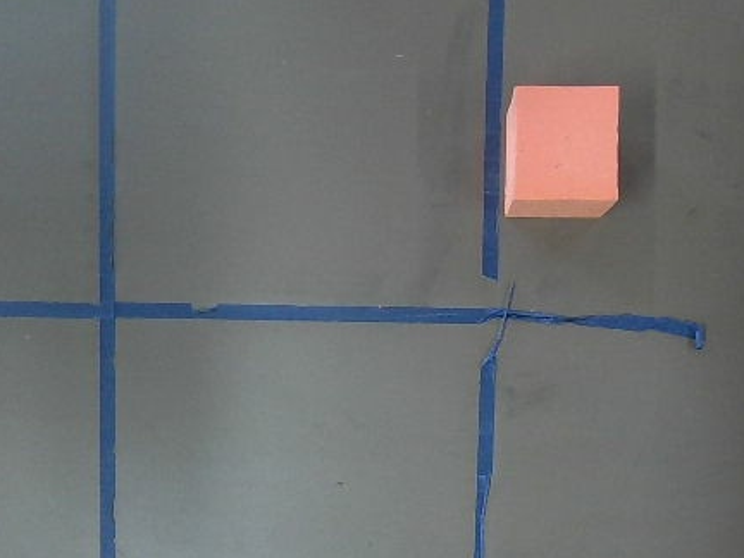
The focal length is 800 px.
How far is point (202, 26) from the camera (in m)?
0.488
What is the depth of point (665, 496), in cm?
50.2
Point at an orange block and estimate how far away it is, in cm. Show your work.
Location: (562, 126)
Opposite edges: (507, 151), (617, 151)
Size in pixels = 617 - 507 = 110 px
True size: about 5.9 cm
Distance = focal length * true size / size in pixels = 800 * 5.9 / 110 = 42.9 cm
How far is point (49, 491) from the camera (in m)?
0.513
